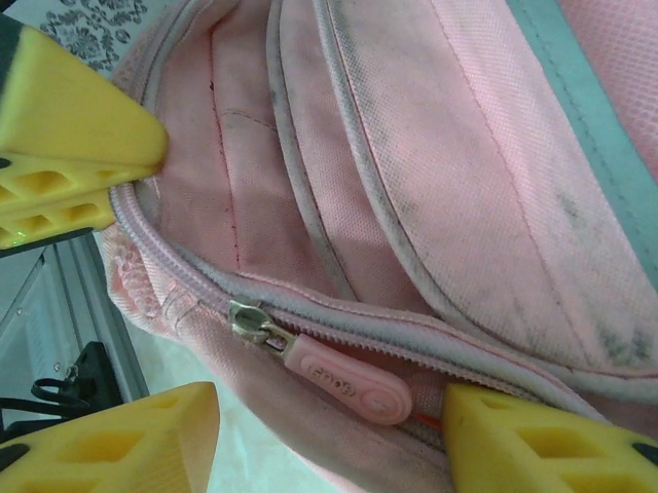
nearest pick (the surface at column 389, row 452, the surface at column 171, row 150) - the surface at column 389, row 452
the surface at column 487, row 376 distance to camera - 3.2 in
measured distance the surface at column 171, row 150 to the surface at column 385, row 401 - 3.6 in
the surface at column 416, row 421 z distance from camera - 3.7 in
viewer distance to the surface at column 468, row 308 - 3.6 in
depth to the surface at column 547, row 408 - 3.0 in
Euclidean the surface at column 468, row 308–the surface at column 487, row 376 - 0.6 in
the surface at column 385, row 401 depth estimate - 3.4 in
